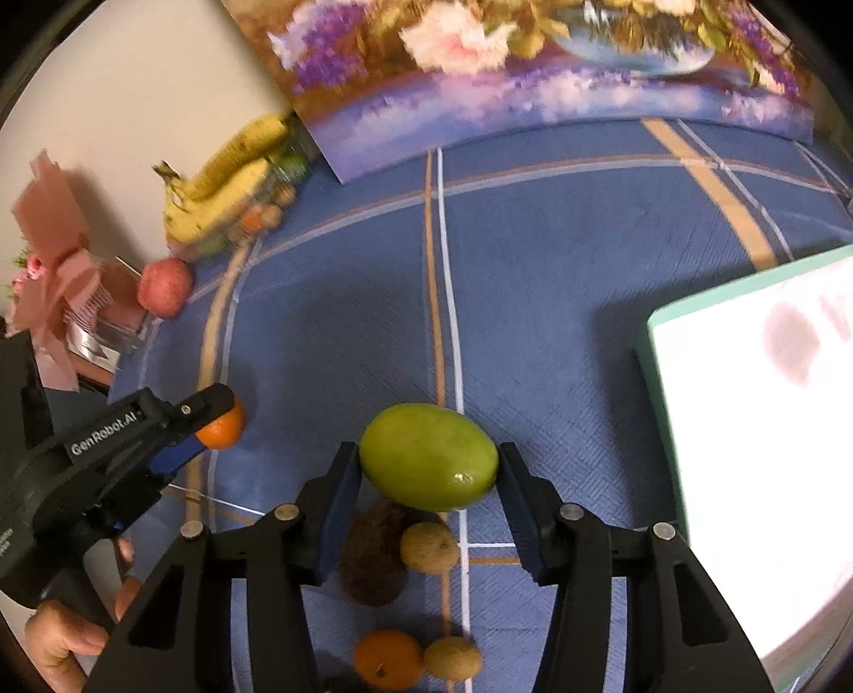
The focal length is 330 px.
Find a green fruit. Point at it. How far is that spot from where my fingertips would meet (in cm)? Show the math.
Where the fingertips would meet: at (427, 456), depth: about 12.9 cm
Green fruit: at (425, 456), depth: about 10.0 cm
Forward = object depth - fingertip depth = 10.0 - 12.9 = -2.9 cm
Right of the fingertips: about -0.1 cm
Down from the fingertips: about -0.8 cm
Total distance = sqrt(forward^2 + right^2 + down^2) = sqrt((-2.9)^2 + (-0.1)^2 + (-0.8)^2) = 3.0 cm
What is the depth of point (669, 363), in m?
0.125
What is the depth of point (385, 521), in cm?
13.8
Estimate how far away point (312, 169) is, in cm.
31.6
